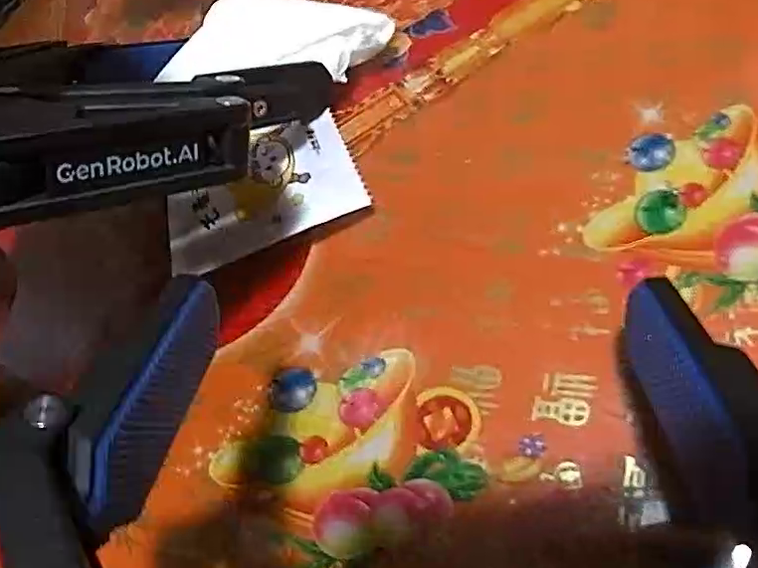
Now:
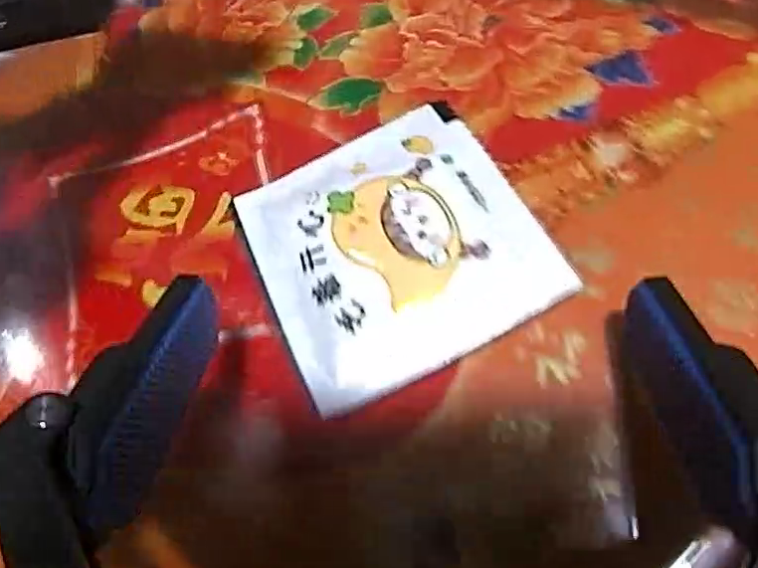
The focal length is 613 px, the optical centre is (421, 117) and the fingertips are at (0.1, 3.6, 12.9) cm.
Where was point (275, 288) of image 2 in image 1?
[172, 226]
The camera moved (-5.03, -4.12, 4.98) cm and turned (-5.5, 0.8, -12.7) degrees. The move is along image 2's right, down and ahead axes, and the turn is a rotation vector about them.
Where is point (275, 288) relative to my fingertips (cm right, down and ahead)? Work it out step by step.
Match in image 1: (172, 226)
Lens distortion: large, but it mostly cancels out here
With the camera's turn undone = (172, 226) rotated by (5.5, -0.8, 12.7) degrees = (153, 109)
Parallax in y = 109 - 288 = -179 px
Pixels from centre = 109 - 117 = -8 px
Depth = (focal length × move down - pixels from centre × move ahead) / parallax = (613 × (-4.12) - (-8) × 4.98) / (-179) = (-2525.56 - (-39.84)) / (-179) = -2485.72 / (-179) = 13.9 cm
Right of the camera ≈ -3.5 cm
Down from the camera ≈ 4.1 cm
Offset = (right, down, depth) - fingertips = (-3.5, 4.1, 13.9) - (0.1, 3.6, 12.9) = (-3.6, 0.5, 1.0) cm
If I closed now, would that point be between the fingertips? maybe
